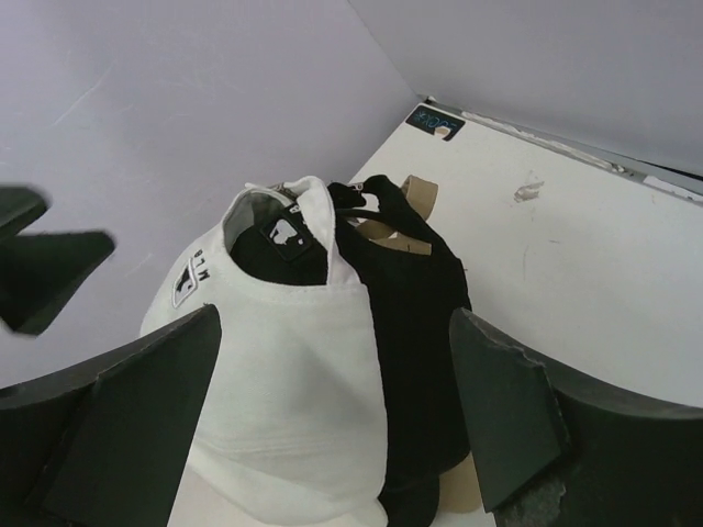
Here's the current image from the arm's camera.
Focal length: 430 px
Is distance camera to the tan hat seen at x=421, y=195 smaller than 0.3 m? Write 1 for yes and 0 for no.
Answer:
1
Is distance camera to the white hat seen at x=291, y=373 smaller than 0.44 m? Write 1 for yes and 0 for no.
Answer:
1
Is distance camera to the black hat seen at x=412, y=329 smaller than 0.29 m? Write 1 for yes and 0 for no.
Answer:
1
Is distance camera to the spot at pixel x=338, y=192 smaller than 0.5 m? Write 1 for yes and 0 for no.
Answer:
1
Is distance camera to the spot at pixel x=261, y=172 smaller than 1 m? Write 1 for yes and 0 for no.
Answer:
1
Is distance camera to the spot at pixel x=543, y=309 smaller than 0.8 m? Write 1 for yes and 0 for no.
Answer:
1
